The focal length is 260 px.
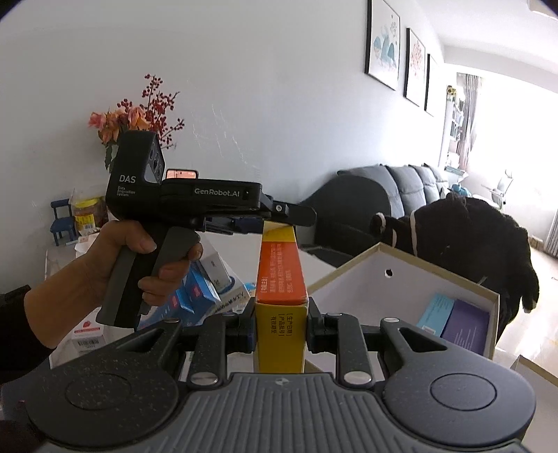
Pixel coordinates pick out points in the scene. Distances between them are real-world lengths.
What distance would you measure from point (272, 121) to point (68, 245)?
89.4 centimetres

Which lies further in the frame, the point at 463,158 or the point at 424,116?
the point at 463,158

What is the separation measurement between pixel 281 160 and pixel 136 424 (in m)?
1.171

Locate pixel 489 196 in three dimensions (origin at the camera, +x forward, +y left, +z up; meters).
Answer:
(3.212, -3.412, 0.743)

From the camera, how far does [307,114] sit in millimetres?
1137

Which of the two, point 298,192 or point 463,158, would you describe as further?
point 463,158

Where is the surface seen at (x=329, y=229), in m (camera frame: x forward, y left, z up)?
(1.370, -0.253, 0.064)

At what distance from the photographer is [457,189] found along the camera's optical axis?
2.599m

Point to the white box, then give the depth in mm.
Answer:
(356,279), 423 mm

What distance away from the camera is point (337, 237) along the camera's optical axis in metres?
1.343

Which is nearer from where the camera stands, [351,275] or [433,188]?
[351,275]

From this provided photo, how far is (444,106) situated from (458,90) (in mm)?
729

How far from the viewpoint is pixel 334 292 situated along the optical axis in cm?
37.7

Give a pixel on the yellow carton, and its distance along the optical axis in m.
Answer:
(281,275), 0.124 m

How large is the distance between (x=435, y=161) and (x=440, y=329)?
11.586 ft

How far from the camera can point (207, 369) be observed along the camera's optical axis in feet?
0.195

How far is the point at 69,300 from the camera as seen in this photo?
18.2 cm

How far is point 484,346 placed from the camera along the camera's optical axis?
24.3 cm

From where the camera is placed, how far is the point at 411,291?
1.367 ft
